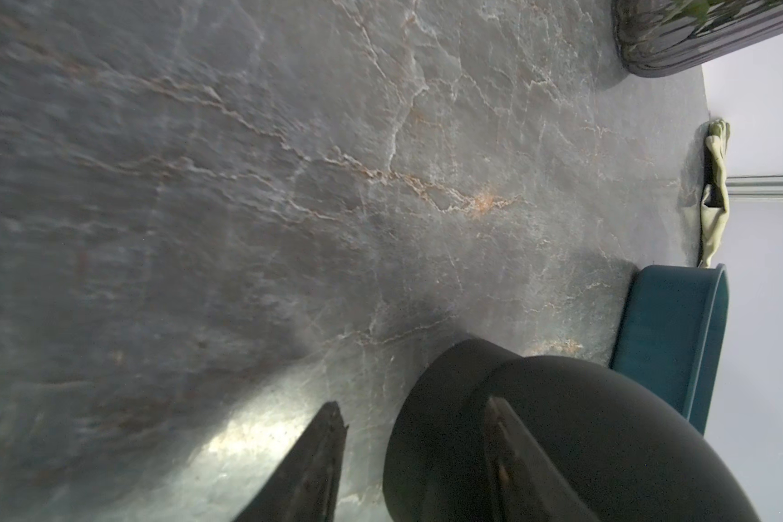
(1) Along the gripper's forward direction, how far do the fingertips have left to the dark vase seen at 684,19?
Solution: roughly 19.6 centimetres
(2) Side of the dark vase seen at 684,19 with respect to the end effector: left or right?
Solution: right
(3) Up or down from the gripper's aim in the wrist cam: how far to the dark vase seen at 684,19?
Solution: 12.4 centimetres up
